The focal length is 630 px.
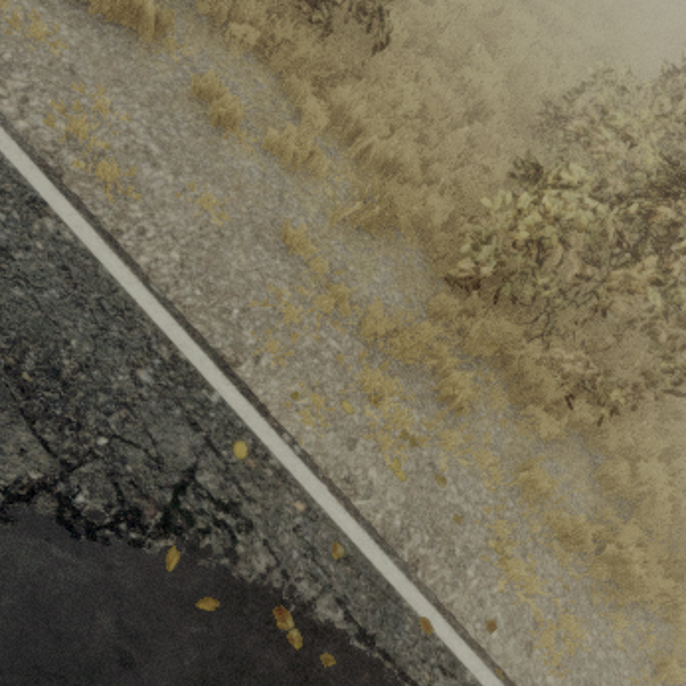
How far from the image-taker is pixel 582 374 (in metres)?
7.67

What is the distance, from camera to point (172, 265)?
5.54m

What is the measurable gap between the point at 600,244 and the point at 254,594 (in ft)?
17.4

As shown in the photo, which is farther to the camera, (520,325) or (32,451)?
(520,325)

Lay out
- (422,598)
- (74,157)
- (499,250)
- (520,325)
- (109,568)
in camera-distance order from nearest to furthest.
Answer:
(109,568) < (422,598) < (74,157) < (499,250) < (520,325)

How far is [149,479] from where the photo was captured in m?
4.27

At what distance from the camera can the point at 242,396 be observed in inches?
201

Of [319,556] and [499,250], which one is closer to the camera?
[319,556]

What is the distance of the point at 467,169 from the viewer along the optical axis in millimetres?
8853

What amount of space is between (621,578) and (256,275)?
4.92 m

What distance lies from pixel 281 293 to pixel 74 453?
101 inches

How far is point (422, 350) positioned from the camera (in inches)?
254

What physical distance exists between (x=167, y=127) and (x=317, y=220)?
1740 millimetres

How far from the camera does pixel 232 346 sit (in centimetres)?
545

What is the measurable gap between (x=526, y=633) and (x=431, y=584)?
1164 mm

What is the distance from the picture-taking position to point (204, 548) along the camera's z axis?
13.9 ft

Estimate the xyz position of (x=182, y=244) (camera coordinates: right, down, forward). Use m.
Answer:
(-1.46, -0.86, 5.75)

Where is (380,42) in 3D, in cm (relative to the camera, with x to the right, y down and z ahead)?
(42, -359, 817)

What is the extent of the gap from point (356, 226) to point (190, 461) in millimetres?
3562

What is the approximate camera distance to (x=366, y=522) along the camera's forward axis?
5.25 metres

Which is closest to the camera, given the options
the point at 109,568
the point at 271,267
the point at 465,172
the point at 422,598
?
the point at 109,568

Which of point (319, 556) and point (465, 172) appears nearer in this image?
point (319, 556)

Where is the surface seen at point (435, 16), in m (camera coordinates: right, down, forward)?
(1.32, -4.73, 10.00)
